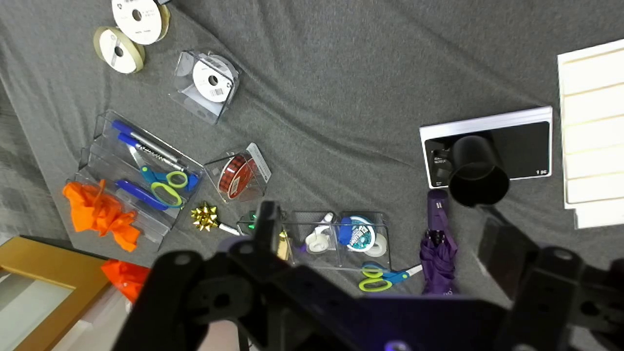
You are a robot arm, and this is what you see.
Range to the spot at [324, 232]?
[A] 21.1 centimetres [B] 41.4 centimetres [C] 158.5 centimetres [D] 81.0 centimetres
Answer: D
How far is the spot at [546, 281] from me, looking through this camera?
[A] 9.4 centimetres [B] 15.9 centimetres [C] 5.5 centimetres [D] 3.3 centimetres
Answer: A
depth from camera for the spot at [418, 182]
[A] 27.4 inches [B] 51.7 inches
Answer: A
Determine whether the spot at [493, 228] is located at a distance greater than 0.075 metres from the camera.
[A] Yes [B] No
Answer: A
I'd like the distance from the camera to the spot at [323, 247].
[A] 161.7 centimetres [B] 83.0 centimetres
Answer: B
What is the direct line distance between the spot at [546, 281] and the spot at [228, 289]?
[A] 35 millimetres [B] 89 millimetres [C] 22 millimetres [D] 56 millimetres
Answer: B
